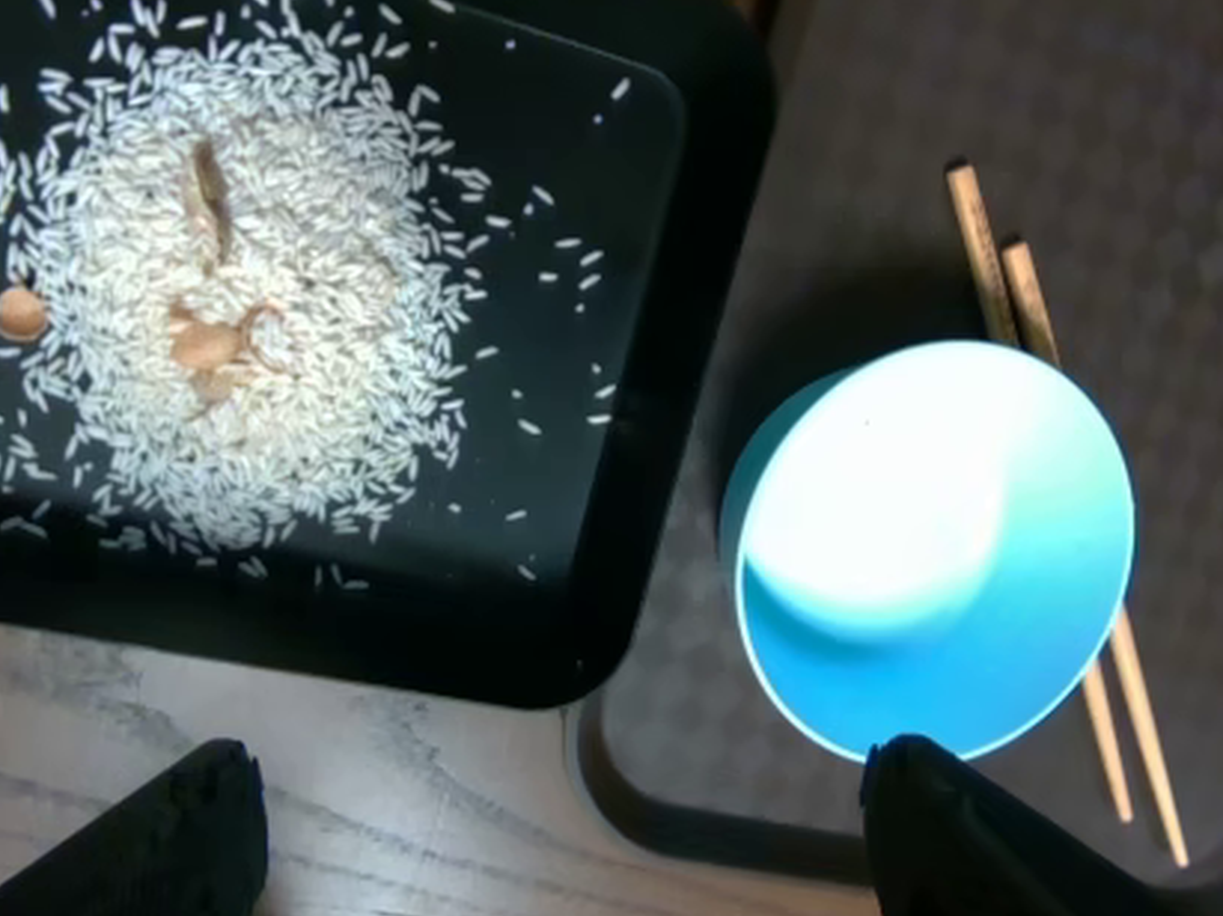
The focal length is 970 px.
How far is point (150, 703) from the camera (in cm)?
27.9
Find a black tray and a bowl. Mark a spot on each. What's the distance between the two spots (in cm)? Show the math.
Black tray: pixel (453, 629), depth ≈ 28.5 cm
Bowl: pixel (929, 486), depth ≈ 30.5 cm
Offset in the image plane ≈ 15.4 cm
Depth offset = 30.5 - 28.5 = 2.0 cm
Distance = sqrt(offset in the image plane^2 + depth offset^2) = sqrt(15.4^2 + 2.0^2) = 15.5 cm
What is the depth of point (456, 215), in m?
0.268
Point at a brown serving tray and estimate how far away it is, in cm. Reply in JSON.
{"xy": [1209, 78], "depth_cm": 30.7}
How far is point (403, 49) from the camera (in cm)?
25.8
